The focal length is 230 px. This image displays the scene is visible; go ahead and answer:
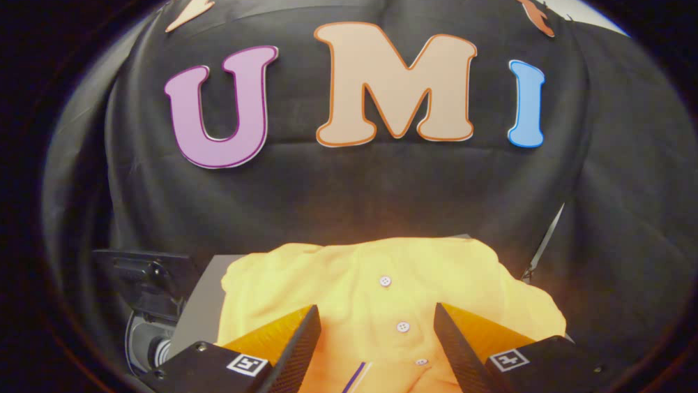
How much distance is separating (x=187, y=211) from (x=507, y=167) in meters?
0.854

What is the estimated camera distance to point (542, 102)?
1.307 feet

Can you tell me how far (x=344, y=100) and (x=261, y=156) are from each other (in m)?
0.214

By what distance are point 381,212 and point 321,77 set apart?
1.201 feet

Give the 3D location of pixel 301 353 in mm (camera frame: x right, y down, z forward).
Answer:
(-29, 91, 90)

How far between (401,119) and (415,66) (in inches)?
5.31

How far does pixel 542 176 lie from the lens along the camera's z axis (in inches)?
19.54

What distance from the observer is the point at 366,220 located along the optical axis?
0.538 metres

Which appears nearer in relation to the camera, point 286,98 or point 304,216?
point 286,98

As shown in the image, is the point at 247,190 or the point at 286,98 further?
the point at 247,190

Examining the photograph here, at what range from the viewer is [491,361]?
2.00 inches

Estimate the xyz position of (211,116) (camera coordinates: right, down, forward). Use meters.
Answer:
(-0.310, -0.206, 0.411)

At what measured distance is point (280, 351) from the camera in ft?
0.261

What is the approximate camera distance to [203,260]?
1.860ft

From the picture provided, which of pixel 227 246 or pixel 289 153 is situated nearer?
pixel 289 153

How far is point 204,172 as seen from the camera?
470 millimetres

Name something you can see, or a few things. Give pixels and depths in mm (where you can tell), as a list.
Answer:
- dark machine [146, 284]
- orange polo shirt [383, 284]
- grey worktop [201, 305]: 194 mm

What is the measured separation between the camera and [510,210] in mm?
544
